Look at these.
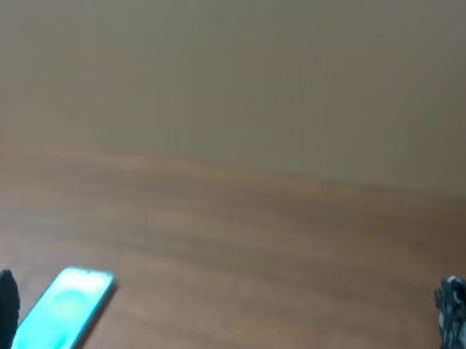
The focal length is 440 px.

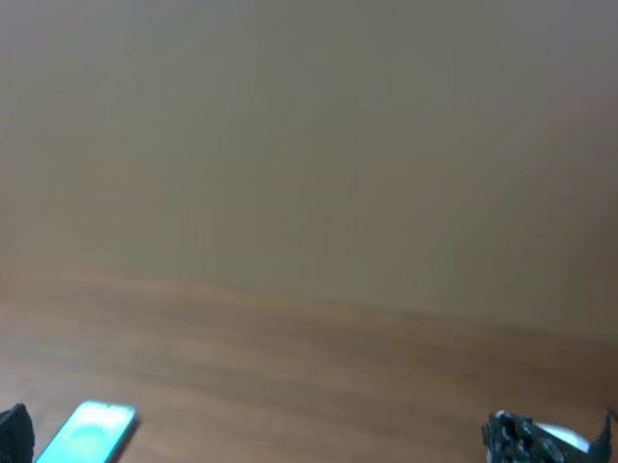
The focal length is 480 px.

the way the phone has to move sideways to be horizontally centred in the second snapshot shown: right.
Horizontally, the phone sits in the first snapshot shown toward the left.
